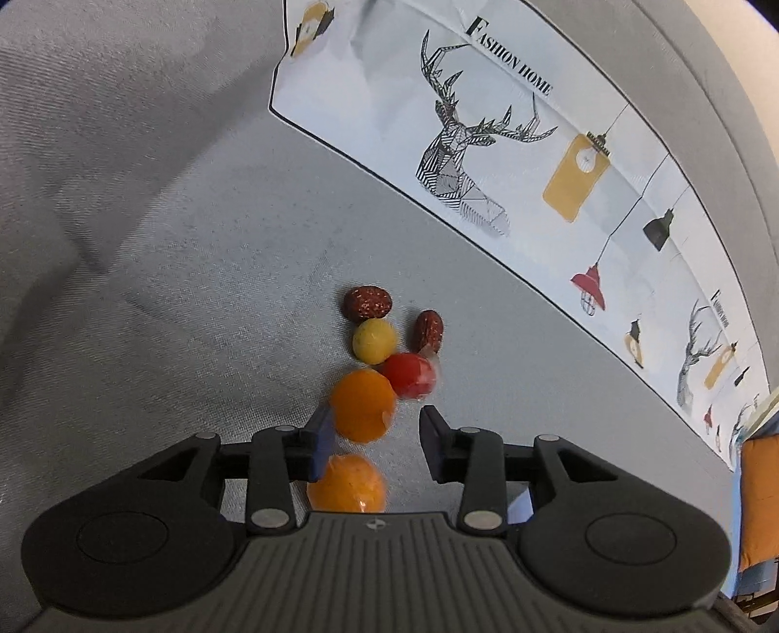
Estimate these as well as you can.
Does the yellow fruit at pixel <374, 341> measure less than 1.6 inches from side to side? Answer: Yes.
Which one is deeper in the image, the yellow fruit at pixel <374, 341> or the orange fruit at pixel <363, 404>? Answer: yellow fruit
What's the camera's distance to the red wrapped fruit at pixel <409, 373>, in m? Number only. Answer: 0.210
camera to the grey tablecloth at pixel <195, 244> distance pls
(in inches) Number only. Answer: 7.7
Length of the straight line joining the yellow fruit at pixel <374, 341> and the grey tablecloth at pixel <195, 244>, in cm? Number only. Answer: 12.5
